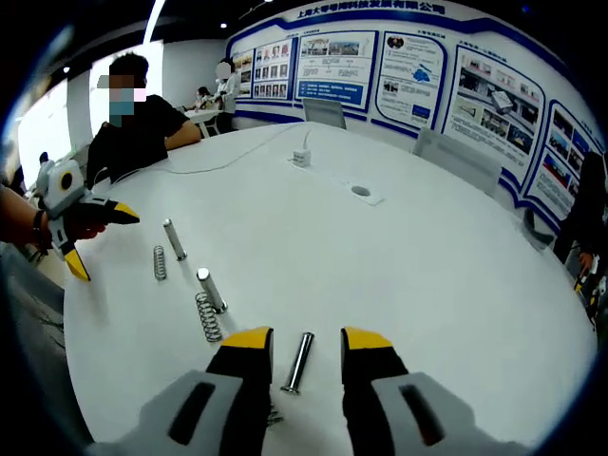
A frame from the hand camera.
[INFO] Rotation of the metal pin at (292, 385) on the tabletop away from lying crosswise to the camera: 75°
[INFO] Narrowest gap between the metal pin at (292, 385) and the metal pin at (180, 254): 0.174 m
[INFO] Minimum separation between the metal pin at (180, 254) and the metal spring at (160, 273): 0.019 m
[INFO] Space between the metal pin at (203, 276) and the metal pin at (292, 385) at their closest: 0.078 m
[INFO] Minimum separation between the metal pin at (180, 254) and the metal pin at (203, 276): 0.086 m
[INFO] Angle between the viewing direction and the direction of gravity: 51°
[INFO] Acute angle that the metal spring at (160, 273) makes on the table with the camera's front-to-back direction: 37°
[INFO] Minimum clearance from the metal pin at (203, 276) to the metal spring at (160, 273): 0.084 m
